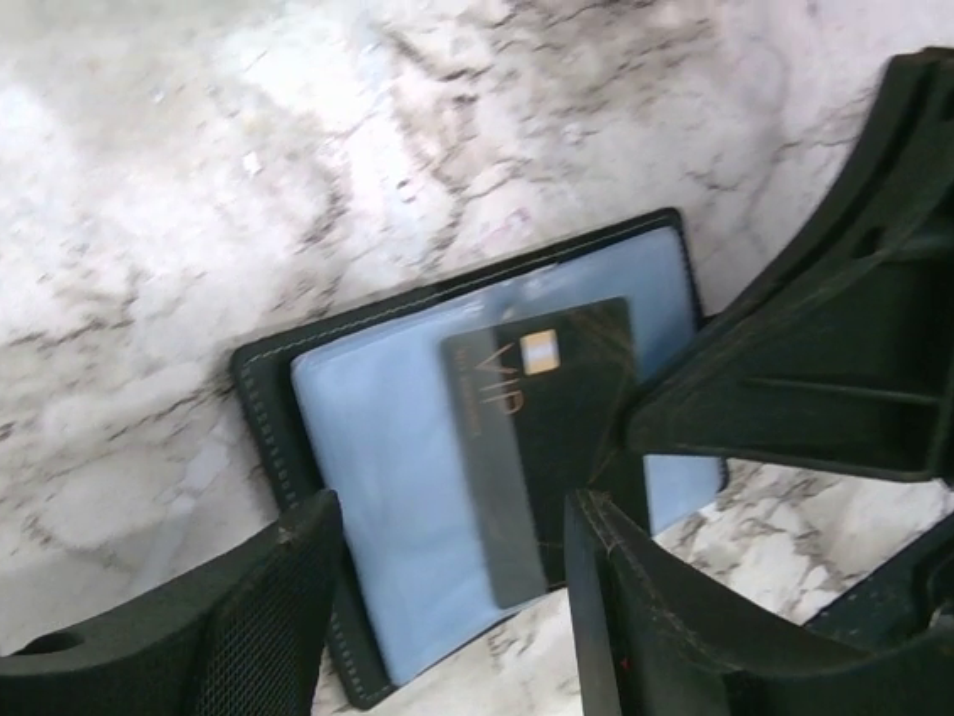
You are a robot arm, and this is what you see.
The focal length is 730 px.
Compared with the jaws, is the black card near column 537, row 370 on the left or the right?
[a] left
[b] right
[b]
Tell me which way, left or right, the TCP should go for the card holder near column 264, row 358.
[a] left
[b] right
[a]
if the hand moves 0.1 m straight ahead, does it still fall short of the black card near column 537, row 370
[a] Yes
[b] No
[b]
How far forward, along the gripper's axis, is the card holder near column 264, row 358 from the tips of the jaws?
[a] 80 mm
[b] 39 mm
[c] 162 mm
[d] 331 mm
[b]
